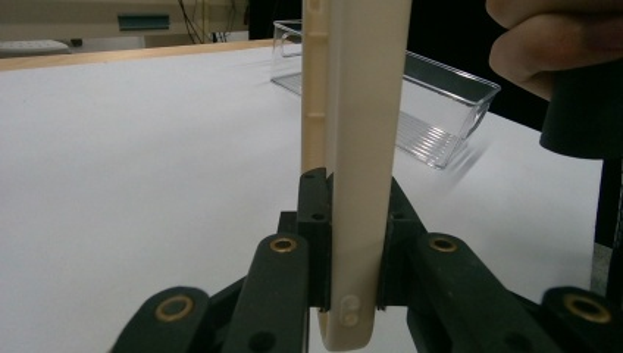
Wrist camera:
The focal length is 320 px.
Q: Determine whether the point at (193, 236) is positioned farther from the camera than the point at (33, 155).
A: No.
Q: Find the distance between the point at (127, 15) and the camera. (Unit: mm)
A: Roughly 1290 mm.
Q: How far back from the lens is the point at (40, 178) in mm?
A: Roughly 210 mm.
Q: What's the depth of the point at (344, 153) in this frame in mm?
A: Roughly 65 mm.
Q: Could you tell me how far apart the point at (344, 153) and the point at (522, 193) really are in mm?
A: Roughly 320 mm.
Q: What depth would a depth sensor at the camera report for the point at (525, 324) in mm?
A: Roughly 49 mm.
